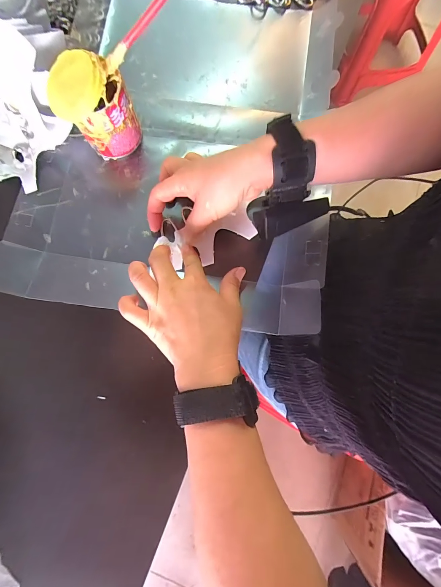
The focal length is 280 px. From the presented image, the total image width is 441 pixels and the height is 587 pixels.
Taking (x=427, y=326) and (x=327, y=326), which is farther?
(x=327, y=326)

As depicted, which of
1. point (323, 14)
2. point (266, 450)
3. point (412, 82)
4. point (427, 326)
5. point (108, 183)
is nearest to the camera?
point (427, 326)

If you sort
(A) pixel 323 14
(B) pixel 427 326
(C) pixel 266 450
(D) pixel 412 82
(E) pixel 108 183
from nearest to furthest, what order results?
(B) pixel 427 326 → (D) pixel 412 82 → (E) pixel 108 183 → (A) pixel 323 14 → (C) pixel 266 450

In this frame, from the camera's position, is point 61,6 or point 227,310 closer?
point 227,310

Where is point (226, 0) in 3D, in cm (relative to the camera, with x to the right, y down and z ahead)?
(0.8, -40.8, 39.5)

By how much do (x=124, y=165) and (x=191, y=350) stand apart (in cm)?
25.1

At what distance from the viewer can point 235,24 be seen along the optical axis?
0.39m

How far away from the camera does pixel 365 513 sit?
28.88 inches

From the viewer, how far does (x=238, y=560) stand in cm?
16.1

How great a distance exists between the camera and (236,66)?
364mm

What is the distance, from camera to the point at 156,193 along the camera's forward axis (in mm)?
293

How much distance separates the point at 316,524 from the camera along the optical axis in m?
0.89

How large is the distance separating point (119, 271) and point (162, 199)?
0.302 feet

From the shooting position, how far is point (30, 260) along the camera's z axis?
1.028 ft

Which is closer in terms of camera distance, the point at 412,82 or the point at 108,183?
the point at 412,82

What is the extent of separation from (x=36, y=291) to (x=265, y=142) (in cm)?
27.0

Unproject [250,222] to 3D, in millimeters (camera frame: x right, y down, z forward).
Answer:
(34, -80, 319)

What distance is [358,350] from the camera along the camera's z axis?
0.671ft

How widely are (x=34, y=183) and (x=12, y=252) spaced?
8.6 centimetres

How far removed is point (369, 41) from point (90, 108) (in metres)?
1.25

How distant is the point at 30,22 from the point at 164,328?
36.5 centimetres

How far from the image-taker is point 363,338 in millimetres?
199

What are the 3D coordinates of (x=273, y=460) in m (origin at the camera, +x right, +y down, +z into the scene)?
(0.179, 0.566, 0.960)
